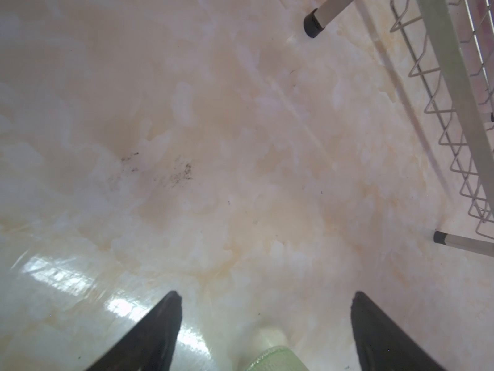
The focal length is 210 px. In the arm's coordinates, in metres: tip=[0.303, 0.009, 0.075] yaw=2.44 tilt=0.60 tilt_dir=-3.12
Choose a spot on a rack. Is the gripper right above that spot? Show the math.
Rack: at (458, 66)
Spot straight below the gripper: (219, 251)
Error right in the picture ≈ 0.127 m
Error up in the picture ≈ 0.115 m
Picture right, in the arm's axes = (cos(yaw), sin(yaw)) = (cos(2.44), sin(2.44)) = (-0.764, 0.645)
Picture up, in the arm's axes = (-sin(yaw), cos(yaw)) = (-0.645, -0.764)
Move = error right * picture right + error up * picture up = 0.127 * (-0.764, 0.645) + 0.115 * (-0.645, -0.764) = (-0.171, -0.006) m
Target = tip + move = (0.303, 0.009) + (-0.171, -0.006) = (0.132, 0.003) m
Length of the move = sqrt((-0.171)^2 + (-0.006)^2) = 0.171 m
Lined up (within 0.02 m)? 0.171 >= 0.02, so no
